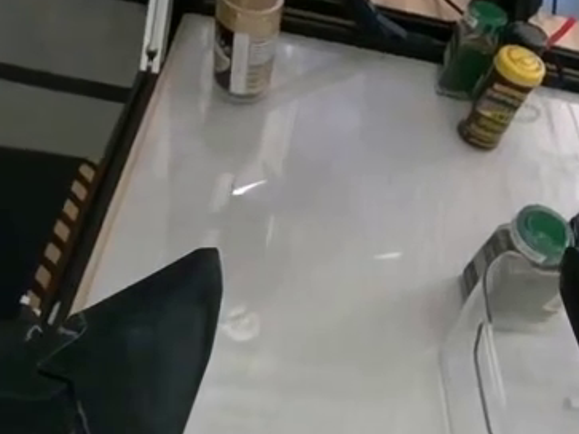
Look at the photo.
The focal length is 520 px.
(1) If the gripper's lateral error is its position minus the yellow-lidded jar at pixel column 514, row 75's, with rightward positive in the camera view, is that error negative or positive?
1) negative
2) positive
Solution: 1
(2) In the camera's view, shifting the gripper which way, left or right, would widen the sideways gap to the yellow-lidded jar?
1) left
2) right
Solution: 1
